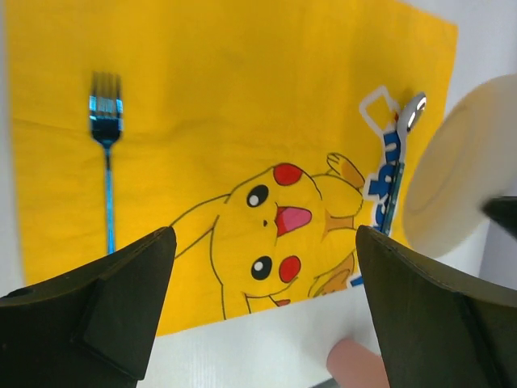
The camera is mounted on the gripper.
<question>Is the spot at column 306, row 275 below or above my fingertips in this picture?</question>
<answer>below</answer>
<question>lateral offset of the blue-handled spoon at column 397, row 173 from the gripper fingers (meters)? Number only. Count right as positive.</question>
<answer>+0.194</answer>
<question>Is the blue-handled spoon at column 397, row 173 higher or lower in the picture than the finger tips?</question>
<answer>higher</answer>
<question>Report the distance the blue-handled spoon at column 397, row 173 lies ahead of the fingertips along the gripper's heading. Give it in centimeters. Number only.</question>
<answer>24.0</answer>
